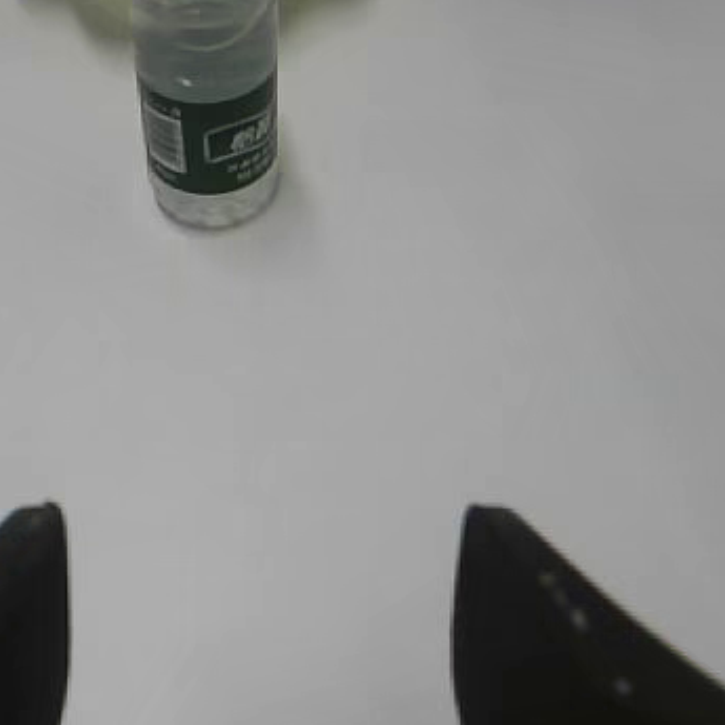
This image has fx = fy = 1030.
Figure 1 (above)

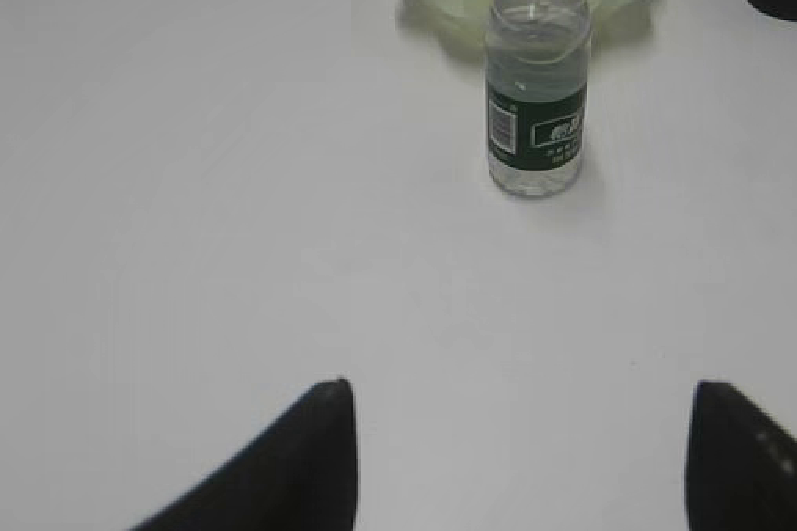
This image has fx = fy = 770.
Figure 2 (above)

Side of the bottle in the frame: right.
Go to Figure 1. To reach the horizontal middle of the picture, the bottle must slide right.
